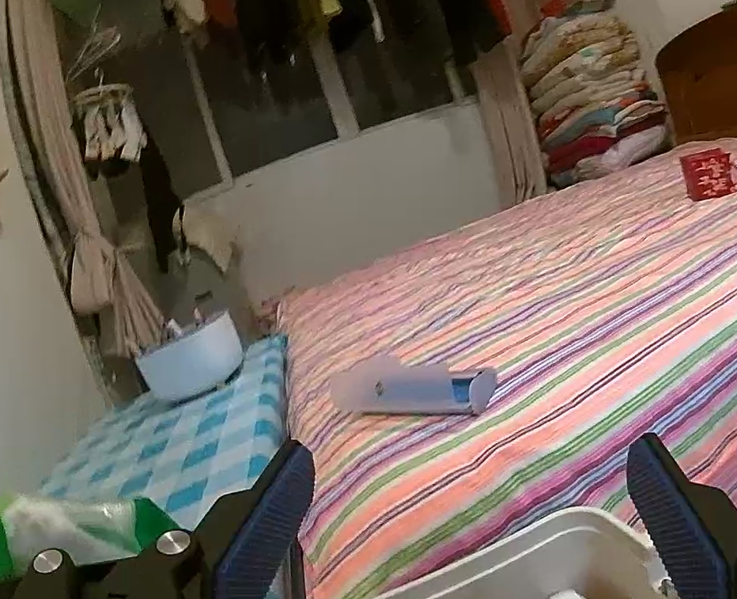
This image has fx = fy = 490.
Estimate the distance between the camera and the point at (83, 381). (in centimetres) 152.7
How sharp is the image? Somewhat soft and grainy
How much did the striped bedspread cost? Can't tell from the photo
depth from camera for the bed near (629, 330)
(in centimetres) 41.3
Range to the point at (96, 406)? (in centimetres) 154.1
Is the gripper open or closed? The gripper is open, with its two fingers spread wide apart.
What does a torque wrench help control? How tightly a bolt is fastened
